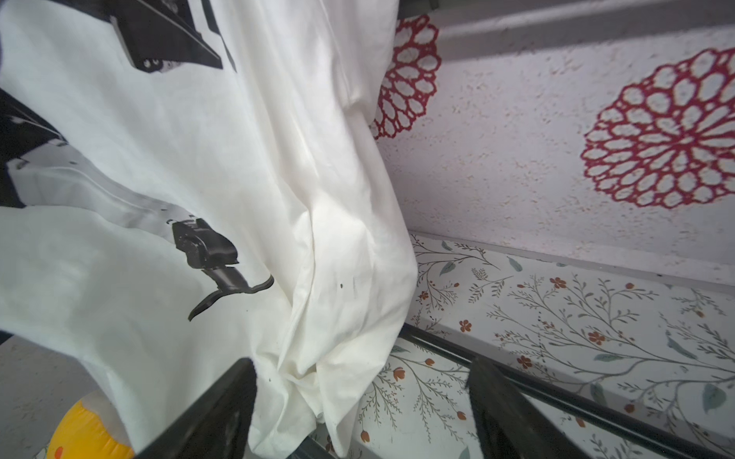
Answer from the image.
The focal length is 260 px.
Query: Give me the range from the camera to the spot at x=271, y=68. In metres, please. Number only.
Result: 0.15
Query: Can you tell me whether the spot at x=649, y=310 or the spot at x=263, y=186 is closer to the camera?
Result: spot at x=263, y=186
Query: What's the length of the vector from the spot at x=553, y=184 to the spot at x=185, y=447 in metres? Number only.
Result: 0.44
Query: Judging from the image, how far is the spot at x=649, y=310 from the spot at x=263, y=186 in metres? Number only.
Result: 0.46
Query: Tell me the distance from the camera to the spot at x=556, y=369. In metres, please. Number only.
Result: 0.31
